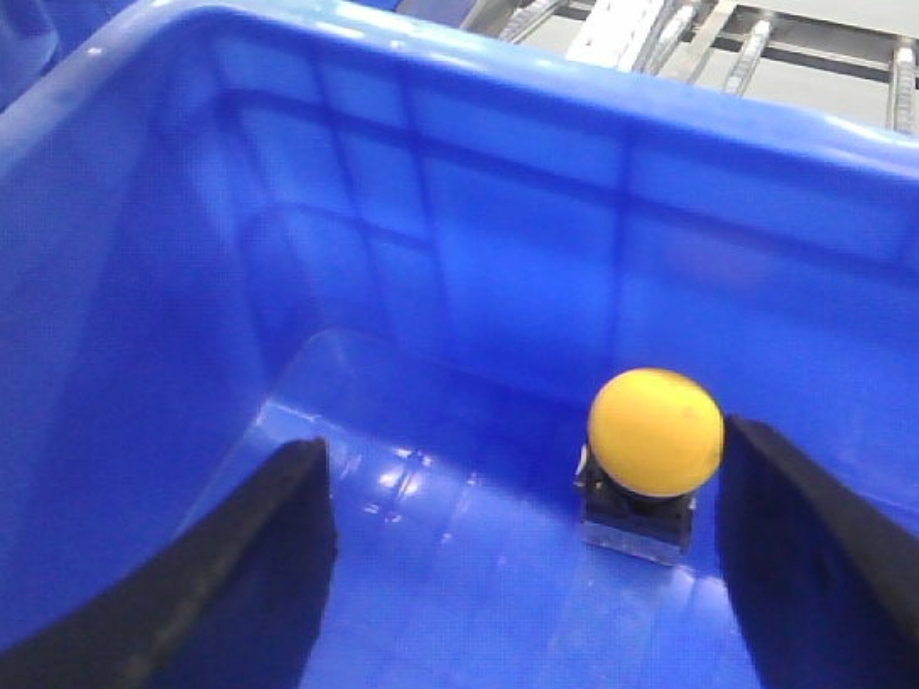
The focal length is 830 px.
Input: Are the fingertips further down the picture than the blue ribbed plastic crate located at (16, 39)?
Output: yes
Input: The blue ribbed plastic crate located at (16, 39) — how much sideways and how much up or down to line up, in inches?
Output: left 6.1 in / up 1.8 in
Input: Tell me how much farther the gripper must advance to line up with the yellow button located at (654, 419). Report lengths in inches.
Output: 4.3 in
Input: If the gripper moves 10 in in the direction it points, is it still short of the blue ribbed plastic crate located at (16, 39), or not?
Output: no
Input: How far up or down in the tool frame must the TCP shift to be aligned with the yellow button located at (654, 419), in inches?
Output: down 2.1 in
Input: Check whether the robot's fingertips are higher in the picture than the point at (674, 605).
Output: yes
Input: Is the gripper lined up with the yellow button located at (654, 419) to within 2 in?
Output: no
